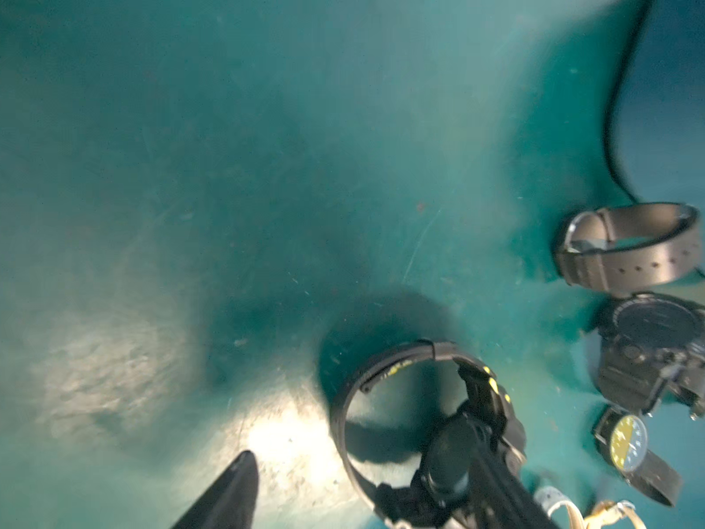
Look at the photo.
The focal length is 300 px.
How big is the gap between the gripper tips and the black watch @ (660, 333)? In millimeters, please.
Close to 190mm.
